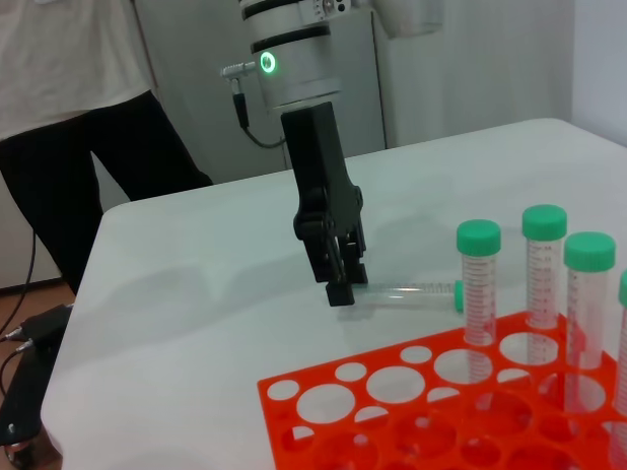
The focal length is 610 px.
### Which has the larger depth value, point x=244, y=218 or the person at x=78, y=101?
the person at x=78, y=101

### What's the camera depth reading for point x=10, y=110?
1.189 metres

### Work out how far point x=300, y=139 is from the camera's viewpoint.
0.424 metres

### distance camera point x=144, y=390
0.443 metres

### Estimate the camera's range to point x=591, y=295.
0.294 metres

